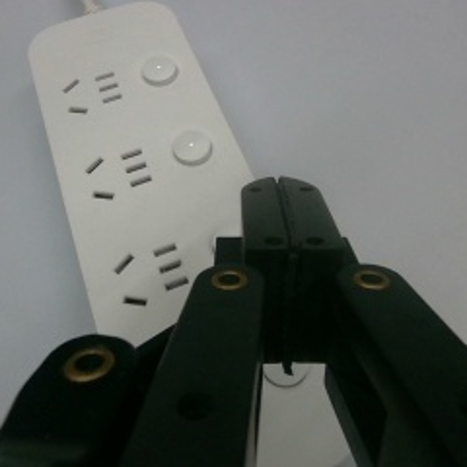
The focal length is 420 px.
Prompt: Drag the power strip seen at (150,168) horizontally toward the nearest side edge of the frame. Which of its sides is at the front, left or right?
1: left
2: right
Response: 1

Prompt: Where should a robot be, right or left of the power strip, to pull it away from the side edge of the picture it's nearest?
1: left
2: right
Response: 2

